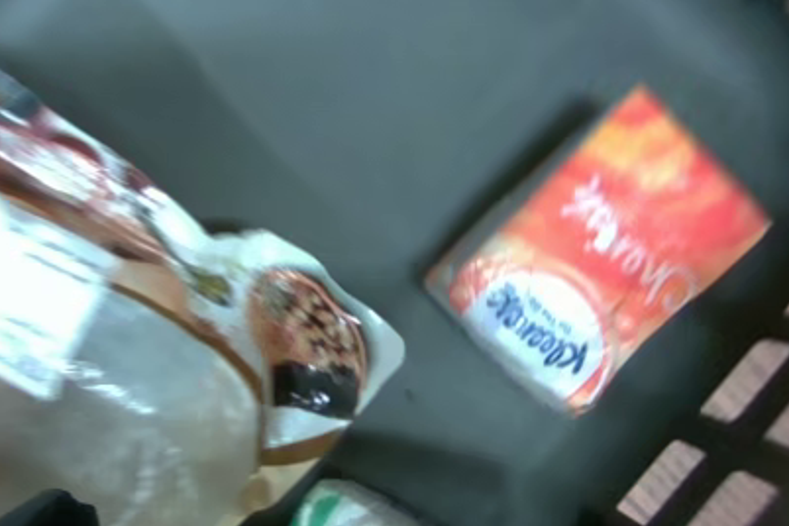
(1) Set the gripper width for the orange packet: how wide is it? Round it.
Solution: 0.05m
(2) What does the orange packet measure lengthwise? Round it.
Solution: My estimate is 0.08m.
